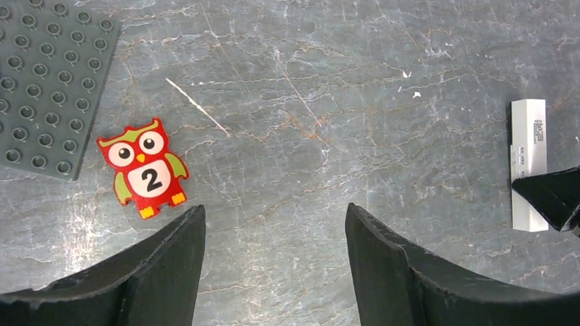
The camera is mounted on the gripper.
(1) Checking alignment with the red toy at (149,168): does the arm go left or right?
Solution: left
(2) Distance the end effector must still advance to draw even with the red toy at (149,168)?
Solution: 3.7 in
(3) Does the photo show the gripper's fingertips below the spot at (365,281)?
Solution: no
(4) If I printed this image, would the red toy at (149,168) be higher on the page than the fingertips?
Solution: yes
